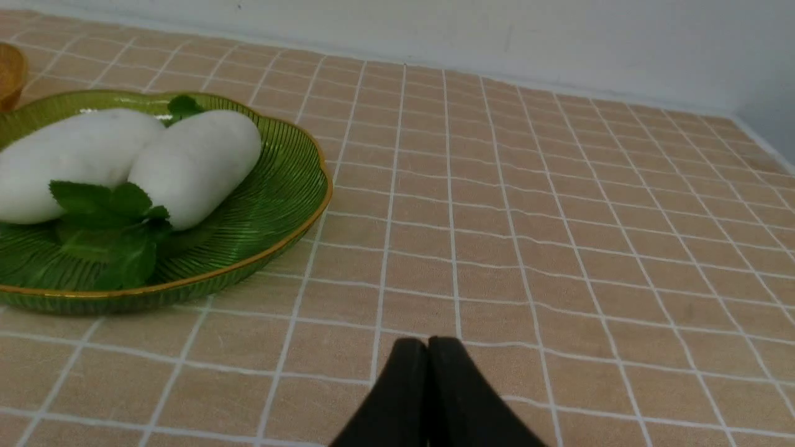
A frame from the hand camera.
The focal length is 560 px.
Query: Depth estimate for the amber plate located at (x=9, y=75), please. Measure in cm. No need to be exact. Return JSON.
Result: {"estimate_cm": 47}
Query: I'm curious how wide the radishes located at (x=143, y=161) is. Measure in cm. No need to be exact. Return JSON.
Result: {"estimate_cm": 6}
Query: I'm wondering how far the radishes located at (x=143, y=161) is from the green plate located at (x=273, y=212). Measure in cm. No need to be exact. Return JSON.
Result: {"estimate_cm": 9}
